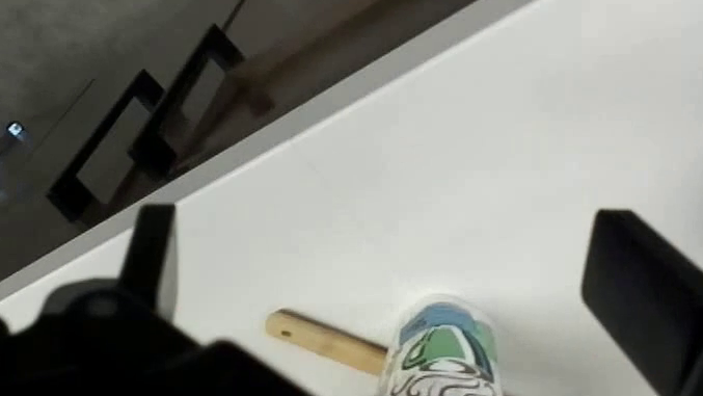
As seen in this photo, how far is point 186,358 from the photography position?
95 mm

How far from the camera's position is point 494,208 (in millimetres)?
427

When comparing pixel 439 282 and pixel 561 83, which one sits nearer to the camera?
pixel 561 83

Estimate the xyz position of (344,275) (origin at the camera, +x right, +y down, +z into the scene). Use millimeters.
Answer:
(-6, 48, 476)

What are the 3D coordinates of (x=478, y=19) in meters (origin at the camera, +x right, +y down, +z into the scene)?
(0.059, -0.085, 0.373)

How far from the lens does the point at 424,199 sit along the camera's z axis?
1.411 ft

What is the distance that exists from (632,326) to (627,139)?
254 millimetres

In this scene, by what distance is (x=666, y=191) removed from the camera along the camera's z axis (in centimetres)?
40.4

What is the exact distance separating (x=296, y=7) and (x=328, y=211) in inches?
13.08

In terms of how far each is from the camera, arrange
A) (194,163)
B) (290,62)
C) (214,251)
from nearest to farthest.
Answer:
(214,251) → (194,163) → (290,62)

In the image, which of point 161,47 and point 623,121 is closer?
point 623,121

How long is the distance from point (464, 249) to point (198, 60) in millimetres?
356

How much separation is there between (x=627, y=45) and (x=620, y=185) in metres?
0.078

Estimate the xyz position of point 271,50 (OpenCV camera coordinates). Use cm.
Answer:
(-7.0, -12.8, 65.3)

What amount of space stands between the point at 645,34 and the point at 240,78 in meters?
0.389

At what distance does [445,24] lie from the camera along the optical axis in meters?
0.387

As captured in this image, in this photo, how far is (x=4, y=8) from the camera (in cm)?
136.0

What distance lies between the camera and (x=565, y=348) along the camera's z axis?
1.586 ft

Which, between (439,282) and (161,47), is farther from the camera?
(161,47)

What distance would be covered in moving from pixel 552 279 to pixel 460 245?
0.054 metres

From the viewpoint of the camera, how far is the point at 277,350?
53.0cm

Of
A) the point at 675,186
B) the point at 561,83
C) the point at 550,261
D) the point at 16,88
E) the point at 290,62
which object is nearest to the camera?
the point at 561,83

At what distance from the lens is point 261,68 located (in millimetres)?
648
